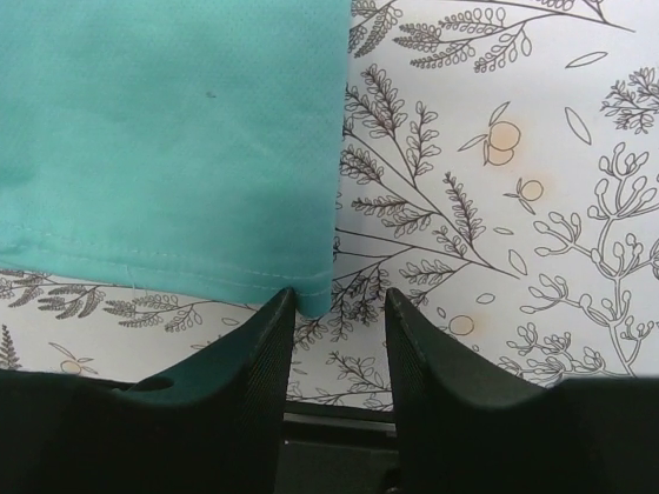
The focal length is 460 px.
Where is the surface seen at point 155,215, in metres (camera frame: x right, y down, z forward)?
(-0.057, -0.010, 0.153)

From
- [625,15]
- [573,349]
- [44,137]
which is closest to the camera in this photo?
[625,15]

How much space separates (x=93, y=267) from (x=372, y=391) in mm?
114

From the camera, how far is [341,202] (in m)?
0.152

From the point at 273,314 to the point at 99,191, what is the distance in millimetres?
77

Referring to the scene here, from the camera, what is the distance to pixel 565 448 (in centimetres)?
3.4

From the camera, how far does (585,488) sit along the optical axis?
32 mm

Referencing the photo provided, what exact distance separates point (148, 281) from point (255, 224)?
48 mm

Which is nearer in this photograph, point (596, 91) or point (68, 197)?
point (596, 91)

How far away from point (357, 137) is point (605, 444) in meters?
0.122

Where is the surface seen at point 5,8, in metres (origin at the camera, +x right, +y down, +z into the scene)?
(-0.091, -0.067, 0.130)

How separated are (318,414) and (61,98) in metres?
0.148

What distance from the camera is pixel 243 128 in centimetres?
13.7

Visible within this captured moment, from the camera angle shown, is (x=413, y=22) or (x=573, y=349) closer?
(x=413, y=22)

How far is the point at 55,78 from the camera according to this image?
13.7 cm

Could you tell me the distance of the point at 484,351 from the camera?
0.565ft

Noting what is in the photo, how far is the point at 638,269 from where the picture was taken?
152 mm

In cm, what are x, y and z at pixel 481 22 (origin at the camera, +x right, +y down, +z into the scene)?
(4.2, -6.2, 12.5)

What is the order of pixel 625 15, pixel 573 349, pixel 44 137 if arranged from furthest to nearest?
pixel 573 349, pixel 44 137, pixel 625 15

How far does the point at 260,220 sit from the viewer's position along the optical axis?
0.488 ft

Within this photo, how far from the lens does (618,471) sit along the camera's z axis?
0.029m

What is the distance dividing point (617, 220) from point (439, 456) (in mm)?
120

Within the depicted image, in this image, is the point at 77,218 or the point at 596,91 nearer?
the point at 596,91
